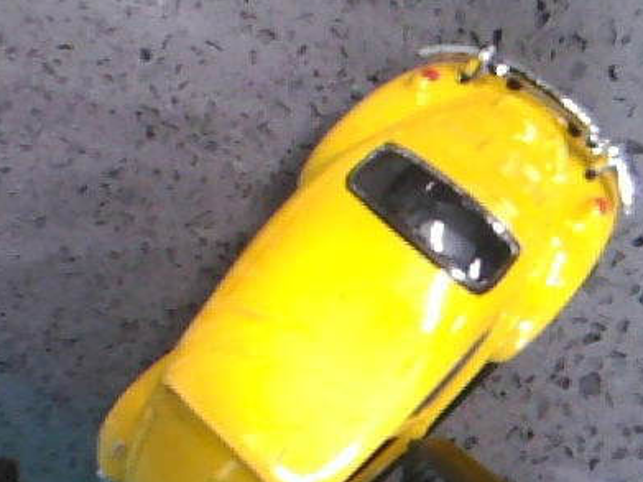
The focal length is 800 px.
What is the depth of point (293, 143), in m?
0.176
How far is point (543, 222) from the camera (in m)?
0.132
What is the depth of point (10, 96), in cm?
20.5
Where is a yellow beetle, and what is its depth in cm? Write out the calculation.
Position in the image: (451, 213)
Edge pixels: (266, 225), (450, 404)
Apparent size = sqrt((450 - 266)^2 + (404 - 225)^2) = 257 px
Physical size ≈ 4.5 cm
Depth = focal length * physical size / apparent size = 800 * 4.5 / 257 = 14.0 cm
